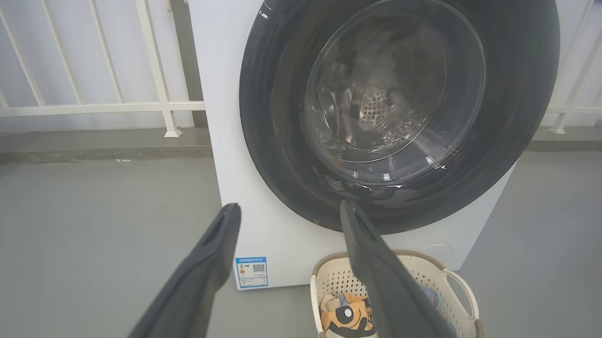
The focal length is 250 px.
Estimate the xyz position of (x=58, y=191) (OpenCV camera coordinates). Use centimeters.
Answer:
(-91.5, 8.7, 91.9)

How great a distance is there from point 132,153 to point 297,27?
1.052m

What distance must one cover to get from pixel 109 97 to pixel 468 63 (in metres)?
1.250

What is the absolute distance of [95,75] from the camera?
0.975m

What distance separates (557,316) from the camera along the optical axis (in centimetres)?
57.9

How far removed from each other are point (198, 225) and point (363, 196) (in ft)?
1.861

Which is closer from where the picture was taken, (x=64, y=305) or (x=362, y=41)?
(x=362, y=41)

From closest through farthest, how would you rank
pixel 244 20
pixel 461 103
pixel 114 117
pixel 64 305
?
pixel 244 20, pixel 461 103, pixel 64 305, pixel 114 117

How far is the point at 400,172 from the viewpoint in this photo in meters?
0.503

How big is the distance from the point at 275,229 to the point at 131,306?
39.5 cm

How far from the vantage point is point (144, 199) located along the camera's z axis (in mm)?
903

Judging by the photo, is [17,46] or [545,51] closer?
[545,51]

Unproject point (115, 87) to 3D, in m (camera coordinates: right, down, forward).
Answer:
(-0.760, -0.332, 1.003)

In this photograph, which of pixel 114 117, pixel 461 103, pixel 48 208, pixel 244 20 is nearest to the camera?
pixel 244 20

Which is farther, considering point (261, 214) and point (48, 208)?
point (48, 208)

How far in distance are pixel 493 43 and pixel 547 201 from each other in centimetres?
97.6

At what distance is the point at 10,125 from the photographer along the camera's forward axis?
1.062 metres

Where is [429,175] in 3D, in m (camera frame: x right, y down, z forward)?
(0.231, 0.012, 0.468)

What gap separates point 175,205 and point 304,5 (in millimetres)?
802

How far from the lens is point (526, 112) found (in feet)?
1.282

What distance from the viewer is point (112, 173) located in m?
1.037

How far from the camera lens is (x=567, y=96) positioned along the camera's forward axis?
4.099 feet

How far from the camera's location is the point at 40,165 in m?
1.072
